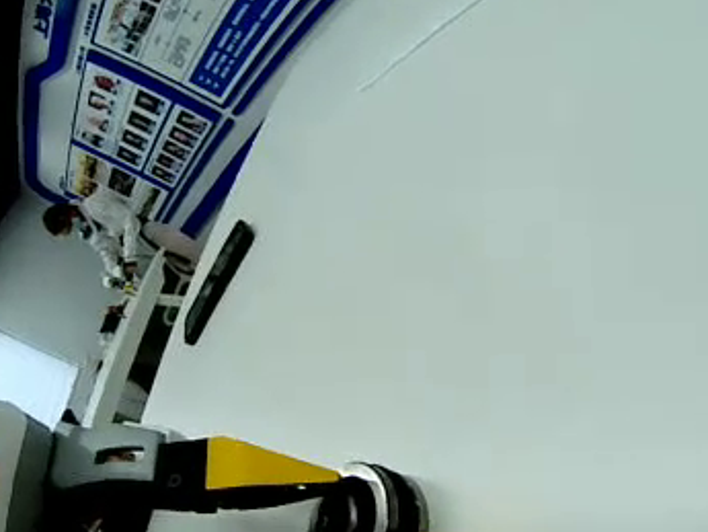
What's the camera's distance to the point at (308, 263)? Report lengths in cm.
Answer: 30.7 cm
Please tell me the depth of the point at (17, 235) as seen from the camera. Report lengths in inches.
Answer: 131.4 in
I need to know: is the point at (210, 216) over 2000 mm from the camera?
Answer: yes
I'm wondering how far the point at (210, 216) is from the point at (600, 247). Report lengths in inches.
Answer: 140.9 in
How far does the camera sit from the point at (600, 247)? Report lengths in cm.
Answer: 12.2 cm
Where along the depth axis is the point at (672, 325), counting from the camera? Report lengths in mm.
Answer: 90 mm
